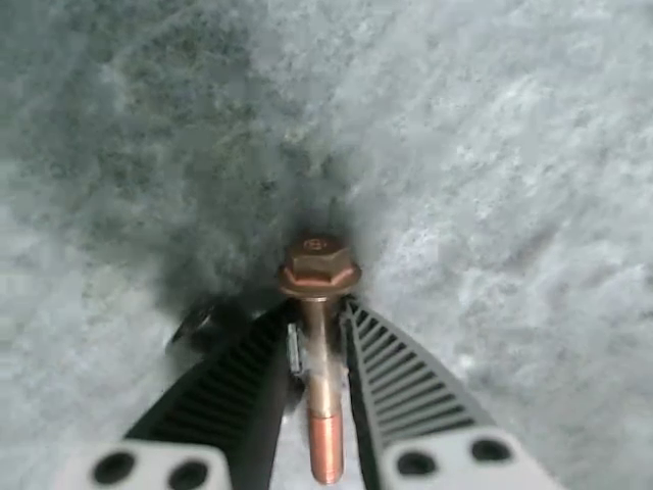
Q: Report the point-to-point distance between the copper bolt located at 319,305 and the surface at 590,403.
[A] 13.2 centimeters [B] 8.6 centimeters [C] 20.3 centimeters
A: [B]
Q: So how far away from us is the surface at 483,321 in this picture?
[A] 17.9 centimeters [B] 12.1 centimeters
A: [B]
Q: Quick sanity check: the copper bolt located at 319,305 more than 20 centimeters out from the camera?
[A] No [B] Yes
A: [A]
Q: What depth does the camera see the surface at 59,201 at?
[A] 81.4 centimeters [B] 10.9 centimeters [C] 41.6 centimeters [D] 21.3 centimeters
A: [B]
